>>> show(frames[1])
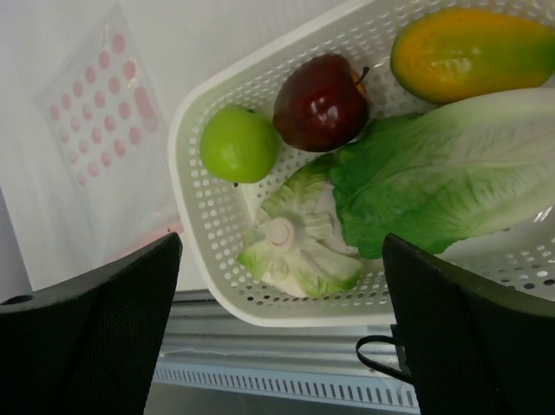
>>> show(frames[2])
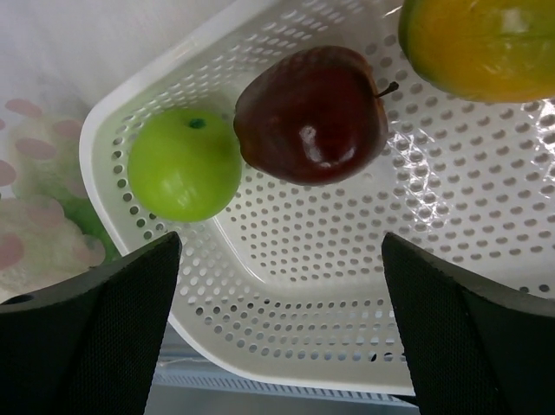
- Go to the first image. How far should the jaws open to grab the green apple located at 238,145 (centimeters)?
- Around 7.7 cm.
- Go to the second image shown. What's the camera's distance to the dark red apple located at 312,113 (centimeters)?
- Around 16.6 cm.
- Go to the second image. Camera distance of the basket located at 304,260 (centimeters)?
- Around 30.2 cm.
